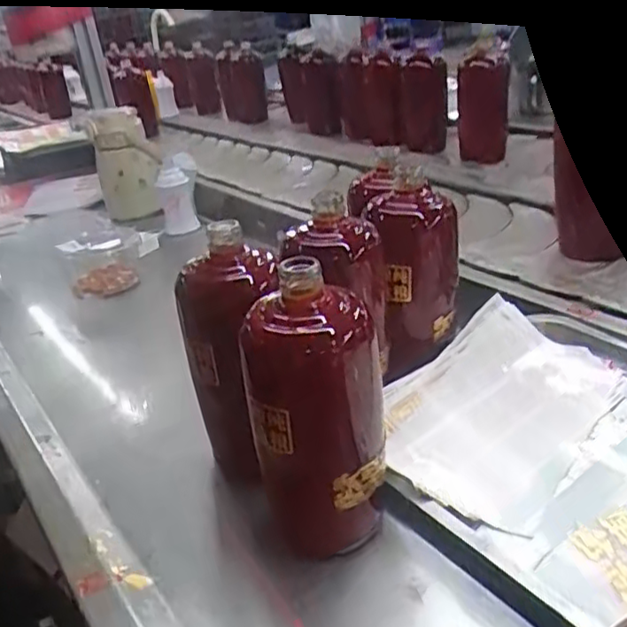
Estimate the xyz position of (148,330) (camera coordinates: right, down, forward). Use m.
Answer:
(-0.320, 0.033, 1.272)

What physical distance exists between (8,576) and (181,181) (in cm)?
72.0

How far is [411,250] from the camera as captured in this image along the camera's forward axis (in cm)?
57.3

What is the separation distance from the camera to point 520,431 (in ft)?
1.687

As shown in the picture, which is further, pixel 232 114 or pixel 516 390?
pixel 232 114

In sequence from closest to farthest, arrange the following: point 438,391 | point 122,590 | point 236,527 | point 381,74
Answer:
1. point 122,590
2. point 236,527
3. point 438,391
4. point 381,74

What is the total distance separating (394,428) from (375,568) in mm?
118

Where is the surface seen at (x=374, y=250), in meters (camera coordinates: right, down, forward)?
(0.048, -0.050, 0.519)

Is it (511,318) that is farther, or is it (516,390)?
(511,318)

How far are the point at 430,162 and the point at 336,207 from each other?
598 millimetres

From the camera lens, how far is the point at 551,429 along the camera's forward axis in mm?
514

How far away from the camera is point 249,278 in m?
0.456

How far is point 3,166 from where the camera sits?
172.6 cm

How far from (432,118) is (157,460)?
93.8 cm

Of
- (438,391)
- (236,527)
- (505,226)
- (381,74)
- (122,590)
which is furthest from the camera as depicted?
(381,74)

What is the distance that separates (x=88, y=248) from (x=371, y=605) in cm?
66.4

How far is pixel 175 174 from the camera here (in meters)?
1.124

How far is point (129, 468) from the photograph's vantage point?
1.462 m

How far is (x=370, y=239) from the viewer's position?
20.18 inches

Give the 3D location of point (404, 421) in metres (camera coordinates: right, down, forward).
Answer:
(0.072, 0.086, 0.519)

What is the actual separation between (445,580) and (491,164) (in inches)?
34.92

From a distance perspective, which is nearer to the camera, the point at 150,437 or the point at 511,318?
the point at 511,318

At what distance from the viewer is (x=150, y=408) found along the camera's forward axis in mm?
1386
